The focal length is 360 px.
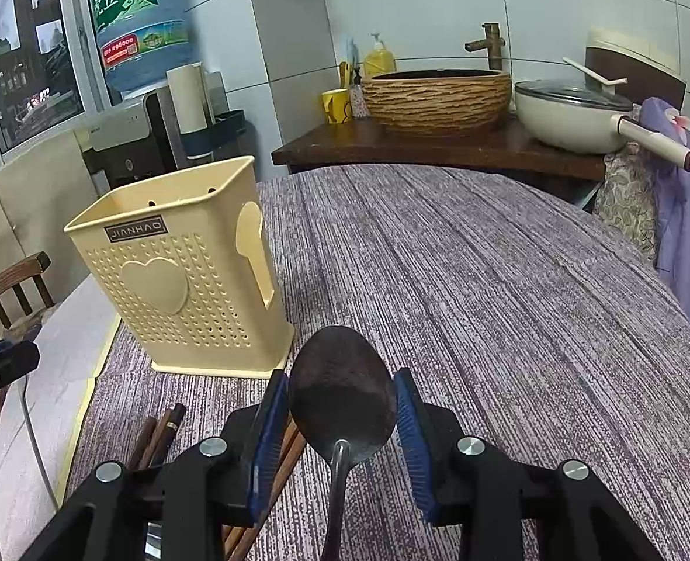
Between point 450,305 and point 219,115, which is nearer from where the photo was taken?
point 450,305

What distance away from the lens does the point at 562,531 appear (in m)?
0.048

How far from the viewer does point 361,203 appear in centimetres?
50.7

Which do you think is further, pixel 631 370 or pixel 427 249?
pixel 427 249

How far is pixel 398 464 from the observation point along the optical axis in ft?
0.650

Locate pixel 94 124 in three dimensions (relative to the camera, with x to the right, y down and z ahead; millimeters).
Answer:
(-698, -440, 756)

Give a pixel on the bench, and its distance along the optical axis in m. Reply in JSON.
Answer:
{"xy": [485, 290], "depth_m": 0.316}

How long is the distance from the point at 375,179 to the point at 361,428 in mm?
520

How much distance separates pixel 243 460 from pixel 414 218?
1.343 ft

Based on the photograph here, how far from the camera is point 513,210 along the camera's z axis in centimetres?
43.4

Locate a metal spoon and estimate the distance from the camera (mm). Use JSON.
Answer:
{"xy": [342, 394], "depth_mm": 105}

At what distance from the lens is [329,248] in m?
0.418

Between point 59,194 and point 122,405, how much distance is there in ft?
2.866

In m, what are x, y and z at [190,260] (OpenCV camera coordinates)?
(-0.095, -0.013, 0.206)

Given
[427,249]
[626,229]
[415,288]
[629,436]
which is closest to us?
[629,436]

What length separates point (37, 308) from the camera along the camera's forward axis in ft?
2.133

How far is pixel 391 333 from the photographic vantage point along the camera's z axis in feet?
0.962

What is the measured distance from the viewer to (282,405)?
0.101m

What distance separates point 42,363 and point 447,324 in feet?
1.500
